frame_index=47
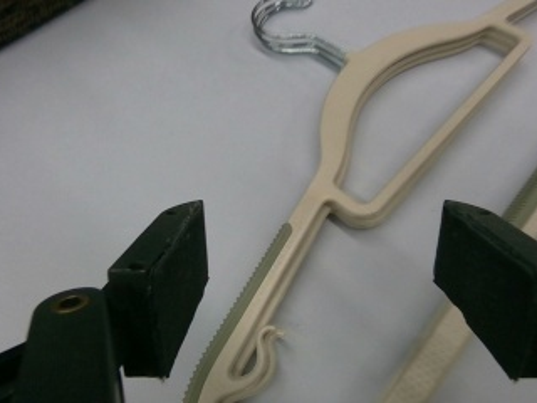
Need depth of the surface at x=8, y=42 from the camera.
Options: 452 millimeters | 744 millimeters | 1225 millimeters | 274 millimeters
274 millimeters
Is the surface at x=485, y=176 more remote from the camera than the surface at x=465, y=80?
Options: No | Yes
No
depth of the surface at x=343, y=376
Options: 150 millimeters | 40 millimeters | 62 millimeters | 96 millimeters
150 millimeters
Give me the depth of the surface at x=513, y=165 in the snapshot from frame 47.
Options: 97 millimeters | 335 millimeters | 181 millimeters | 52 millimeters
181 millimeters
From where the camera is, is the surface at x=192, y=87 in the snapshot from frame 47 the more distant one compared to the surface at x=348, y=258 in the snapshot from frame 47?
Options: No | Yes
Yes
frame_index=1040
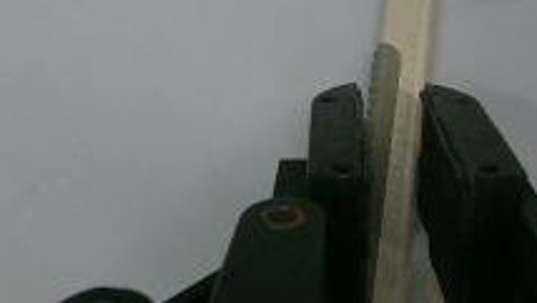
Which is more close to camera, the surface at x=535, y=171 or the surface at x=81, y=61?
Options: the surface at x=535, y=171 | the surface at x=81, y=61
the surface at x=535, y=171
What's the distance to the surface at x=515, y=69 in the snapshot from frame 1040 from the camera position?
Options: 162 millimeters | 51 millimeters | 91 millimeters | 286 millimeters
91 millimeters
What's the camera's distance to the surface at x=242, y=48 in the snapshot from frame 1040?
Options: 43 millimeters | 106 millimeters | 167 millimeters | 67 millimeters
106 millimeters
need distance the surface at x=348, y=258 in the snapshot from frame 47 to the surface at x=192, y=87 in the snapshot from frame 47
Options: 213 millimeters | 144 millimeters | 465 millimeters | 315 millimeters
144 millimeters
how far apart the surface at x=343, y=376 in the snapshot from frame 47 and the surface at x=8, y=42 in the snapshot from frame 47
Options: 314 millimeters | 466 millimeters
314 millimeters
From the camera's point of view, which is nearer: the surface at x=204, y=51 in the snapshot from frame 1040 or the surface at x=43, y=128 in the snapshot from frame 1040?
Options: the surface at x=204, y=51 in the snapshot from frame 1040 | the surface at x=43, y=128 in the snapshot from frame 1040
the surface at x=204, y=51 in the snapshot from frame 1040
